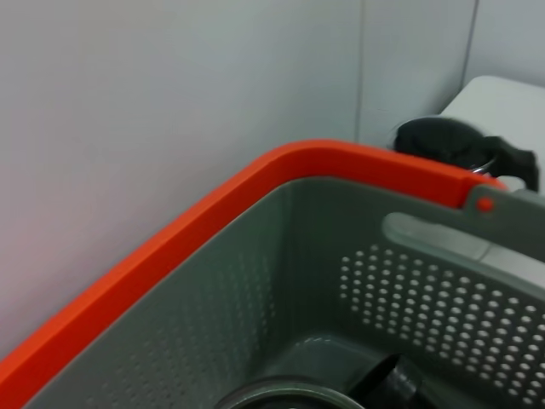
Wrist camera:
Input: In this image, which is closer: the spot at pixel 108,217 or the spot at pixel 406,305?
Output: the spot at pixel 108,217
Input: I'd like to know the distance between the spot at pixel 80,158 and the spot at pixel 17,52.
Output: 2.4 in
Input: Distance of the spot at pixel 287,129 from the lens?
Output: 15.7 in
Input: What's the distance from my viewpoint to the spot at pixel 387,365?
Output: 14.7 in
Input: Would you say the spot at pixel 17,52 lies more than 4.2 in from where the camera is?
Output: yes
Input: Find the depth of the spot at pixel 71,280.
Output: 11.0 in
